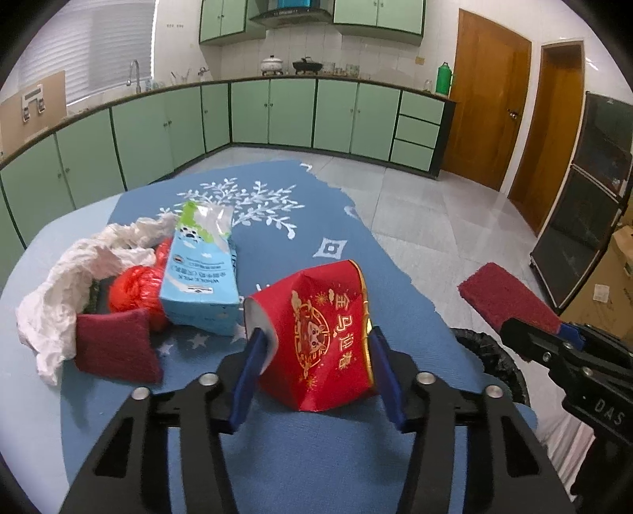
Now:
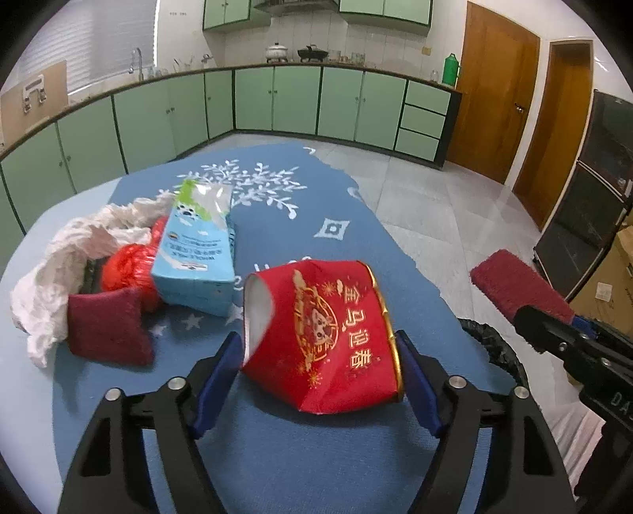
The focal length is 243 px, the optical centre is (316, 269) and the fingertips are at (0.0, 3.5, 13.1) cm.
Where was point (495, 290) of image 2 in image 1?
[483, 303]
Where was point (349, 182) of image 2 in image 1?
[346, 201]
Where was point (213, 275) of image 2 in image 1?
[218, 297]
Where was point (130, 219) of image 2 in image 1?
[133, 239]
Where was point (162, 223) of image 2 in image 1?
[166, 245]
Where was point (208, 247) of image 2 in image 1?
[212, 270]
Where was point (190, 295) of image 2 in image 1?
[196, 317]
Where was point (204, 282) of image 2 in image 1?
[210, 305]
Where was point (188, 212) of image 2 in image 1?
[191, 235]
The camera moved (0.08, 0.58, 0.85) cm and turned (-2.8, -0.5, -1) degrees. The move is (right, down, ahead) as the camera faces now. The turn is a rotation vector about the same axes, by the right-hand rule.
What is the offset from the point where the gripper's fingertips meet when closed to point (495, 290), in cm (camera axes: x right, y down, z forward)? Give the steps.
Match in image 1: (483, 303)
Lens distortion: large, but it mostly cancels out here
Without the rotation = (483, 303) rotated by (2.8, 0.5, 1) degrees = (485, 294)
Disparity in x = 485 − 495 = -10 px
Pixels from centre = 485 − 316 = 169 px
Depth = (focal length × move right − pixels from centre × move ahead) ÷ disparity = (243 × 0.08 − 169 × 0.85) ÷ (-10) = (19.44 − 143.65) ÷ (-10) = -124.21 ÷ (-10) = 12.4 cm
Right of the camera ≈ 11.4 cm
Down from the camera ≈ 1.4 cm
From the fingertips = (right, down, depth) − fingertips = (11.4, 1.4, 12.4) − (0.0, 3.5, 13.1) = (11.4, -2.1, -0.7) cm
Would closing now pinch that exact spot? no
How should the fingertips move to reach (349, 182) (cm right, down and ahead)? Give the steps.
Match in image 1: (346, 201)
Lens distortion: small
Without the rotation = (346, 201) rotated by (2.8, 0.5, 1) degrees = (350, 188)
Disparity in y = 188 − 182 = 6 px, too small to triangulate
Depth by eye ≈ 26.4 cm
Right of the camera ≈ 3.8 cm
Down from the camera ≈ -9.9 cm
From the fingertips = (right, down, depth) − fingertips = (3.8, -9.9, 26.4) − (0.0, 3.5, 13.1) = (3.8, -13.4, 13.3) cm
Would closing now pinch that exact spot? no
